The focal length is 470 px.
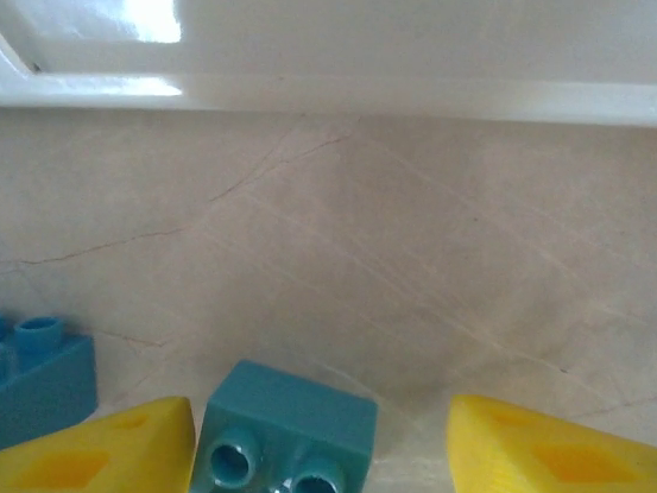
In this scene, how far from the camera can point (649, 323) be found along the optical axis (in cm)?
8.9

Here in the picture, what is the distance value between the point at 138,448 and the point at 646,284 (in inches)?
3.65

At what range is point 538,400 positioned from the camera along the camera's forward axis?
95 millimetres

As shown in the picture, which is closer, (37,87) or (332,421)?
(37,87)

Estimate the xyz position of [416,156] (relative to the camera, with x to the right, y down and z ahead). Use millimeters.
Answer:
(17, -17, 90)

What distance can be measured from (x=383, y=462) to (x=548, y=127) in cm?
7.7

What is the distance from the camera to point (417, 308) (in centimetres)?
9.6

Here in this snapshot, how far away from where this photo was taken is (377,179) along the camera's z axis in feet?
0.302

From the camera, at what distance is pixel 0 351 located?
86 mm

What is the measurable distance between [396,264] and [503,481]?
0.042m

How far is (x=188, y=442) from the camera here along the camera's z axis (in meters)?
0.089

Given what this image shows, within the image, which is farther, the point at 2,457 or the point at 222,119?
the point at 222,119

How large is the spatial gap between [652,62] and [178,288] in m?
0.091

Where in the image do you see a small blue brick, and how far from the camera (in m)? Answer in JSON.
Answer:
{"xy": [282, 450], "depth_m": 0.083}

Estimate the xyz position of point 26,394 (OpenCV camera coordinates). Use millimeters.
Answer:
(-59, 29, 89)

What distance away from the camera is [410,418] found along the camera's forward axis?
10.0 cm

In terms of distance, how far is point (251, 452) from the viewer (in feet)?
0.267

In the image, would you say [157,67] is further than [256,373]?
No
